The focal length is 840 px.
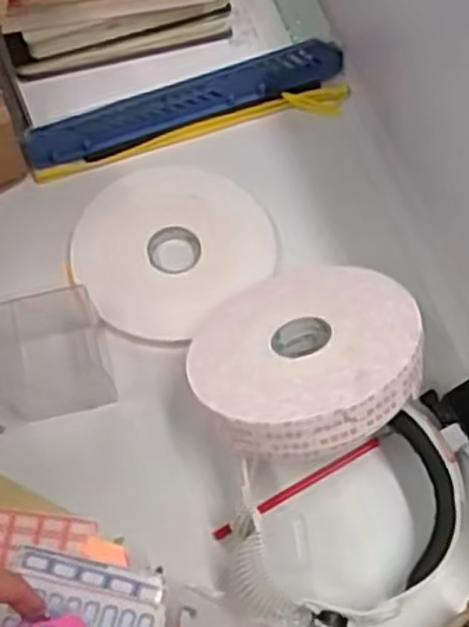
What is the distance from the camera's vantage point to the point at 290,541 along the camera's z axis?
61.4 cm

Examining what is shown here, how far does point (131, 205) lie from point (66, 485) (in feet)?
0.86

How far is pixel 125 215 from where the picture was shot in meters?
0.79

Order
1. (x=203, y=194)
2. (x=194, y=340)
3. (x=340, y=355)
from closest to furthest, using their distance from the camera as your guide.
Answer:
(x=340, y=355) → (x=194, y=340) → (x=203, y=194)

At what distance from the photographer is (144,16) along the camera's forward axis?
76.2cm

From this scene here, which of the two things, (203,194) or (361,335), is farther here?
(203,194)

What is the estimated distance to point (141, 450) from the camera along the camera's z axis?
0.71m

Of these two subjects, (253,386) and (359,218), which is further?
(359,218)

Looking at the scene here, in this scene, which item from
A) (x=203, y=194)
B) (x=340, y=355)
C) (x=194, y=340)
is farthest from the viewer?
(x=203, y=194)

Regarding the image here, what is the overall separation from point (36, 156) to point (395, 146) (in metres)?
0.34

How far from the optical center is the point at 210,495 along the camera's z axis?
687 mm

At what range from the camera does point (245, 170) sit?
85.1cm

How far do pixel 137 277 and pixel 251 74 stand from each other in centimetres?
22.9

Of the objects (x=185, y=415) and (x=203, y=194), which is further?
(x=203, y=194)

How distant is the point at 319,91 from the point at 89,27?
0.23 meters

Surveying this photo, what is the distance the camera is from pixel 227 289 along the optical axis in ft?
2.43

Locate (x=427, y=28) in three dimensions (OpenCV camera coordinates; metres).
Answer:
(0.186, -0.273, 0.809)

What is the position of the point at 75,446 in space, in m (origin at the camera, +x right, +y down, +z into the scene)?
(-0.134, 0.113, 0.719)

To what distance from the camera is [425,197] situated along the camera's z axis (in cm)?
82.9

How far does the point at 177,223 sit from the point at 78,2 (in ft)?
0.66

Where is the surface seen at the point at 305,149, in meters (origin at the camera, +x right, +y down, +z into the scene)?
(0.072, -0.165, 0.854)

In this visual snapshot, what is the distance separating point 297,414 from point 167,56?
0.40m

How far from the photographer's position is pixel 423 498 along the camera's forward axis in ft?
2.33
